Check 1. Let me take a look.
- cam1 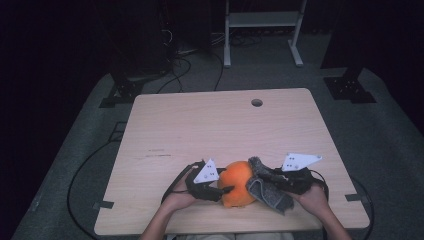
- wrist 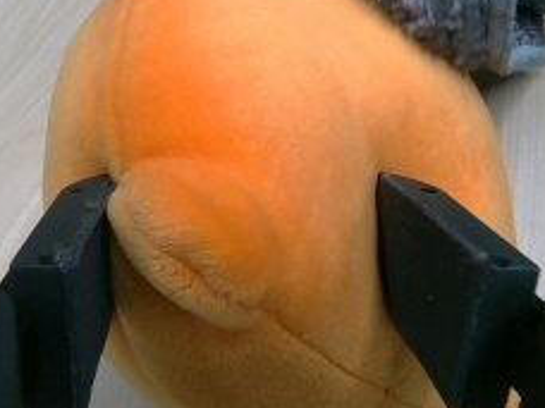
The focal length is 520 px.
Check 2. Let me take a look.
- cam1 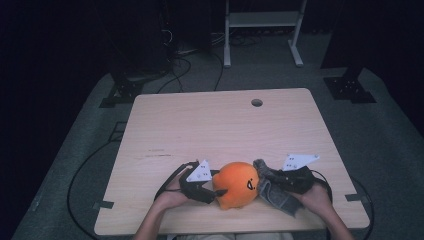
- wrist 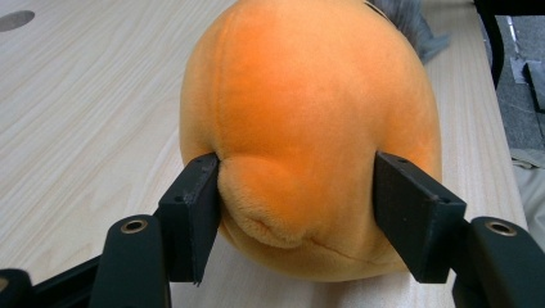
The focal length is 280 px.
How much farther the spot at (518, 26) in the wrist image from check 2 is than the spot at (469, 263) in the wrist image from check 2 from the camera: 1.249 meters.
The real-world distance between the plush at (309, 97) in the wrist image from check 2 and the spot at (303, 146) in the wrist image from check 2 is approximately 0.015 meters.
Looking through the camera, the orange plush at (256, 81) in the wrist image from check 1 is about 0.086 meters away.
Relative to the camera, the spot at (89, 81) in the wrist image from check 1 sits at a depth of 0.091 meters.
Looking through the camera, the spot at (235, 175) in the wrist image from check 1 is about 0.083 meters away.
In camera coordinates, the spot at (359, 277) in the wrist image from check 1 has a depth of 0.095 meters.
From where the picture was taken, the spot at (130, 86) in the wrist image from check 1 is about 0.087 meters away.
